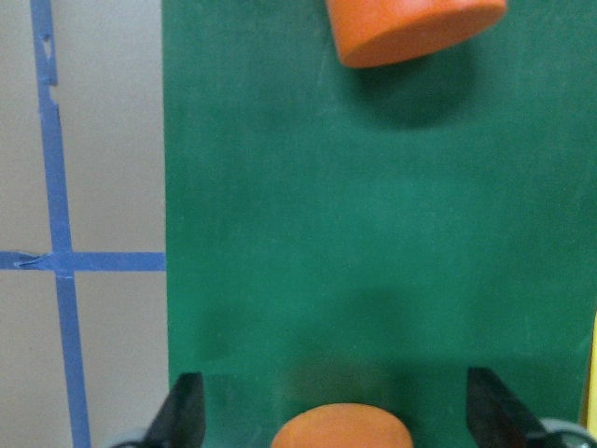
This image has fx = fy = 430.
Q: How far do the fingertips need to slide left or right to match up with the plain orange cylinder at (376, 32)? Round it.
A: 1cm right
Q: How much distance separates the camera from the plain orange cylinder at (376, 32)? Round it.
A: approx. 12cm
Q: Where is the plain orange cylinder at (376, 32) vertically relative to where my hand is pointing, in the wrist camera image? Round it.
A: 11cm up
